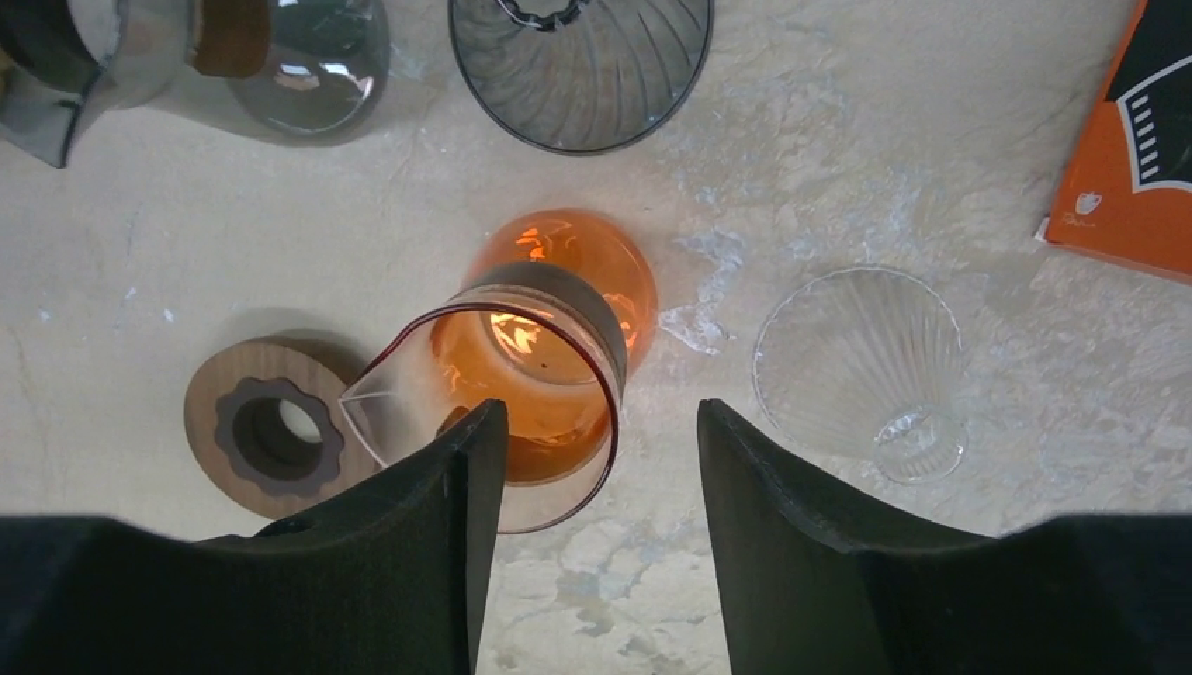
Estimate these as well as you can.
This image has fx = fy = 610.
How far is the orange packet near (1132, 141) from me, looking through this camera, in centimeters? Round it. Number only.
22

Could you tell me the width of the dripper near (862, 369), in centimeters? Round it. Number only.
10

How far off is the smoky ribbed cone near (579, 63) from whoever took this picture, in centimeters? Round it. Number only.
26

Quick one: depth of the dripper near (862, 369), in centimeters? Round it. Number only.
29

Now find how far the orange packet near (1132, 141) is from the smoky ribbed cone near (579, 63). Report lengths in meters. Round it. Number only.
0.21

